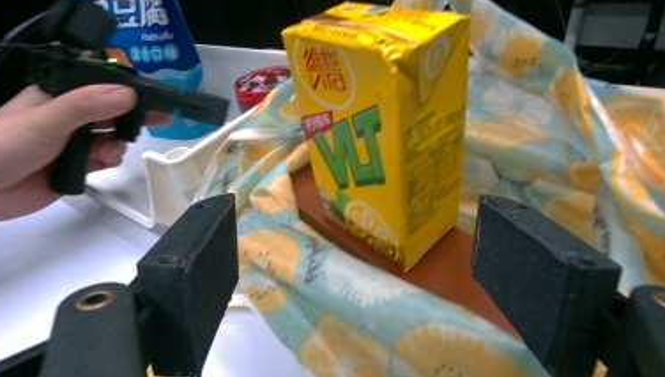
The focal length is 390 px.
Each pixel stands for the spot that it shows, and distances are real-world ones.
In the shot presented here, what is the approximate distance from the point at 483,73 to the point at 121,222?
0.31 meters

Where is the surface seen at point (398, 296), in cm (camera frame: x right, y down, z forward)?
(2.3, 3.7, 13.2)

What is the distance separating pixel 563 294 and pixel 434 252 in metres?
0.12

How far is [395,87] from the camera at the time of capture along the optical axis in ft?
0.42

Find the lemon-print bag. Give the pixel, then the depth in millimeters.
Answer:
[363, 335], 141 millimeters

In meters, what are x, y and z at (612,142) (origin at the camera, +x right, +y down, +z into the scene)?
(0.111, -0.018, 0.155)

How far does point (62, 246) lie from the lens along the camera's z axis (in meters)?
0.32

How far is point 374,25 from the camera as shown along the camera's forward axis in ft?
0.45

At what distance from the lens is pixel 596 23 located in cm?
142.4

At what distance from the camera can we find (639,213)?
145 mm

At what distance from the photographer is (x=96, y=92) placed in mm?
257

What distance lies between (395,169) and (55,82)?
25.0cm

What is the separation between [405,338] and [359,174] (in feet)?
0.24

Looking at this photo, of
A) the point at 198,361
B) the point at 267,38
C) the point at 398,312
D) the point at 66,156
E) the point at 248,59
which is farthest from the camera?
the point at 267,38

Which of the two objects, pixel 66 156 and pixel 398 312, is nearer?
pixel 398 312

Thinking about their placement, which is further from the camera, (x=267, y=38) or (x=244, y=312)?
(x=267, y=38)

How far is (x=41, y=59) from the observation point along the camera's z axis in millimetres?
257

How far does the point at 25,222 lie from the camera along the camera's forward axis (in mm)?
357
